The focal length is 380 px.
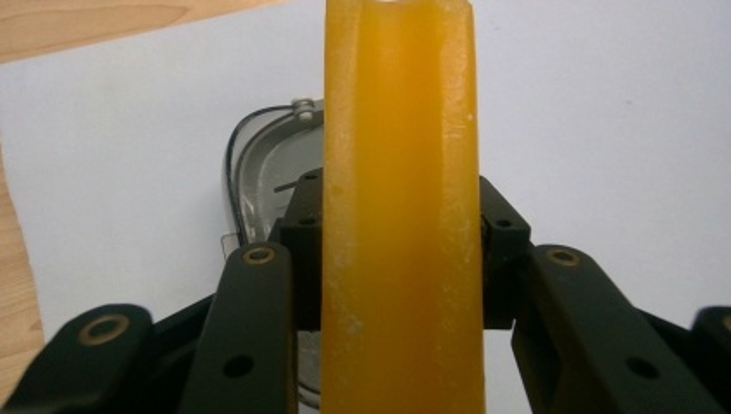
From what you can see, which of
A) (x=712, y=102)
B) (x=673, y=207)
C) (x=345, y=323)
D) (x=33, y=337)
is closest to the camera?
(x=345, y=323)

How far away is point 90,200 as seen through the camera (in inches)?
7.53

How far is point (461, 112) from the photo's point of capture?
78 millimetres

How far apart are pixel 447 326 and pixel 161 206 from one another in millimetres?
175

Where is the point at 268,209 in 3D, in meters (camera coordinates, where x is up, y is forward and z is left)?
(-0.001, 0.172, 0.045)

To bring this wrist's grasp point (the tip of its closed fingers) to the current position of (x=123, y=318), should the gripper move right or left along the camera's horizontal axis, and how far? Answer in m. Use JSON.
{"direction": "left", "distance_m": 0.049}

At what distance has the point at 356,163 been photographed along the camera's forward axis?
3.02 inches

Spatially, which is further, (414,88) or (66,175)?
(66,175)

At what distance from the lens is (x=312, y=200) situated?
0.096m

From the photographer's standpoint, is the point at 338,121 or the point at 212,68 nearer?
the point at 338,121

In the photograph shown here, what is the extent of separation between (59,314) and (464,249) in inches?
7.93

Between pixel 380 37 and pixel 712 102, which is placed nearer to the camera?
pixel 380 37

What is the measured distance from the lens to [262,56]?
0.723 ft

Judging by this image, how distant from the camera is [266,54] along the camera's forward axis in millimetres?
221

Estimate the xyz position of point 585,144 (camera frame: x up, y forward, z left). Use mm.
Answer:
(40, 234, -138)

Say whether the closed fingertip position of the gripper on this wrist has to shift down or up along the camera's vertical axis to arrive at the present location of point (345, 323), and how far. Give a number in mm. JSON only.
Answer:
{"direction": "down", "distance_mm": 21}

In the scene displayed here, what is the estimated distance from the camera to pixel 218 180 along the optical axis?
0.202 metres

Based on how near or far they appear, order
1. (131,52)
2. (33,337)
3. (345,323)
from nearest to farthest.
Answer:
(345,323), (33,337), (131,52)

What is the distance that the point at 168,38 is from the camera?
0.216 metres

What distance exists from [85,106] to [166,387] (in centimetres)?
20.3

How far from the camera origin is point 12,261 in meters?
0.185

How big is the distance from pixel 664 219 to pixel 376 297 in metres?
0.242

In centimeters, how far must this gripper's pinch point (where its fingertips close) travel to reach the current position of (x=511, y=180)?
13.5

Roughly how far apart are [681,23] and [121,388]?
374mm

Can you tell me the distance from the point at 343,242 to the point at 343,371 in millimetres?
25

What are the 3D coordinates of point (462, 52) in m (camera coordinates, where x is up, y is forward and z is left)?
(0.033, 0.079, -0.021)

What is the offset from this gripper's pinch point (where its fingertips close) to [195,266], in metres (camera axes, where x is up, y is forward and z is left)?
(-0.028, 0.078, 0.096)
